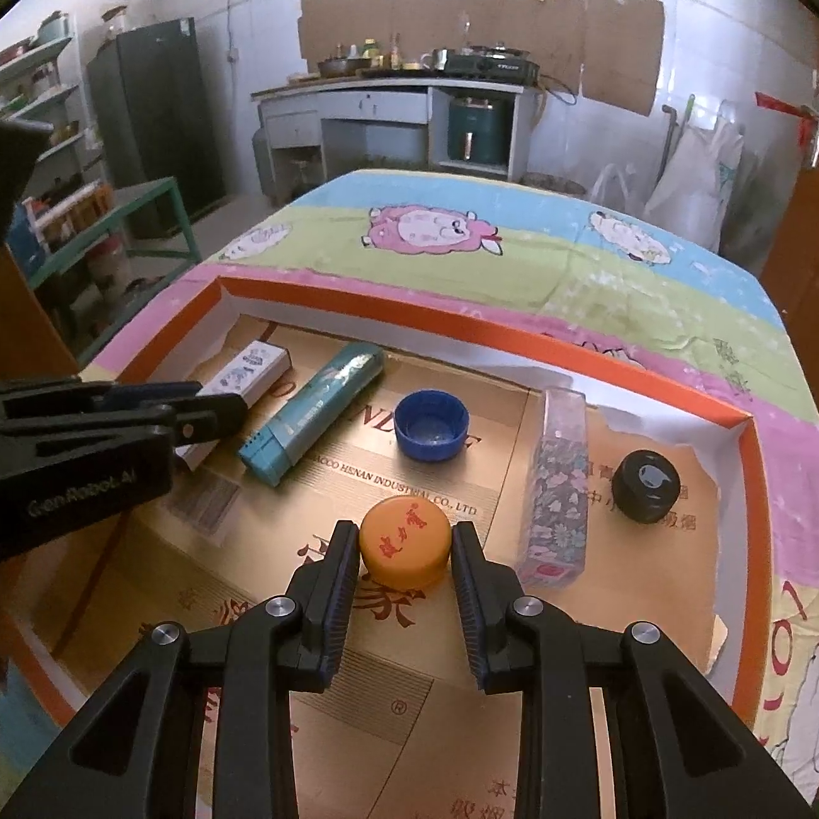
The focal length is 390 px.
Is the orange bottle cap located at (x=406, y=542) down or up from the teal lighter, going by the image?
down
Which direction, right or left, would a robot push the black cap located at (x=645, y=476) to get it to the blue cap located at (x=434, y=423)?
left
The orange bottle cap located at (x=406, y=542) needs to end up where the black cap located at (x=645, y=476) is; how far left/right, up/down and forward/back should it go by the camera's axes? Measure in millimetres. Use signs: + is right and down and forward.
(96, -16, 19)
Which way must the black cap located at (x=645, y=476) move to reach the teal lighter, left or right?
left
